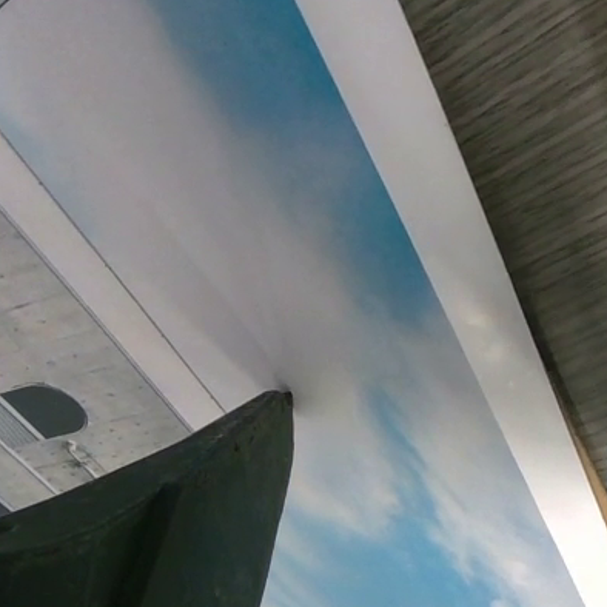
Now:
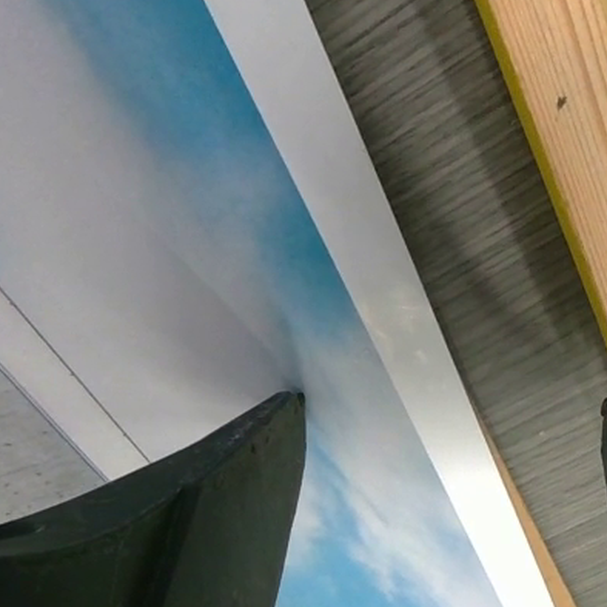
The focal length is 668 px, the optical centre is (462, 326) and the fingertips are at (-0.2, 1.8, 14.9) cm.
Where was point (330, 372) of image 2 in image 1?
[409, 355]
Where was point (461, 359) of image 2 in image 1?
[550, 352]
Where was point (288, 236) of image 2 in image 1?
[365, 213]
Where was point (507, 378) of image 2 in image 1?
[603, 375]
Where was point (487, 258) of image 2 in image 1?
[593, 241]
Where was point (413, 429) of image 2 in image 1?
[494, 421]
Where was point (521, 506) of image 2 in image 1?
out of view
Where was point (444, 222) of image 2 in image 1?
[542, 202]
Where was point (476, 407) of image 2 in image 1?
[564, 404]
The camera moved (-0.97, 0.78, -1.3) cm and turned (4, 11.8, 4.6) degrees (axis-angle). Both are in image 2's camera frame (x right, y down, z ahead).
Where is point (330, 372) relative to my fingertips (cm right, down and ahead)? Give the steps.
In image 1: (409, 355)
Lens distortion: small
Without the rotation = (409, 355) rotated by (-4, -11.8, -4.6) degrees = (270, 414)
Disparity in x = 270 - 330 = -60 px
Pixels from centre = 270 - 462 = -192 px
Depth = (focal length * move right - pixels from centre * move ahead) / disparity = (668 * (-0.97) - (-192) * (-1.3)) / (-60) = (-647.96 - 249.6) / (-60) = -897.56 / (-60) = 15.0 cm
Right of the camera = (x - centre x) * depth / focal length = (330 - 462) * 15.0 / 668 = -3.0 cm
Down from the camera = (y - centre y) * depth / focal length = (372 - 326) * 15.0 / 668 = 1.0 cm
From the fingertips = (right, down, depth) - fingertips = (-3.0, 1.0, 15.0) - (-0.2, 1.8, 14.9) = (-2.8, -0.8, 0.1) cm
If I closed now, would that point be between the fingertips? maybe
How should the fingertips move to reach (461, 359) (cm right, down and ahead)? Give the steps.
In image 1: (550, 352)
Lens distortion: small
Without the rotation = (550, 352) rotated by (-4, -11.8, -4.6) degrees = (416, 397)
Disparity in x = 416 - 461 = -45 px
Pixels from centre = 416 - 462 = -46 px
Depth = (focal length * move right - pixels from centre * move ahead) / disparity = (668 * (-0.97) - (-46) * (-1.3)) / (-45) = (-647.96 - 59.8) / (-45) = -707.76 / (-45) = 15.7 cm
Right of the camera = (x - centre x) * depth / focal length = (461 - 462) * 15.7 / 668 = 0.0 cm
Down from the camera = (y - centre y) * depth / focal length = (359 - 326) * 15.7 / 668 = 0.8 cm
From the fingertips = (right, down, depth) - fingertips = (0.0, 0.8, 15.7) - (-0.2, 1.8, 14.9) = (0.2, -1.0, 0.8) cm
If I closed now, would that point be between the fingertips? maybe
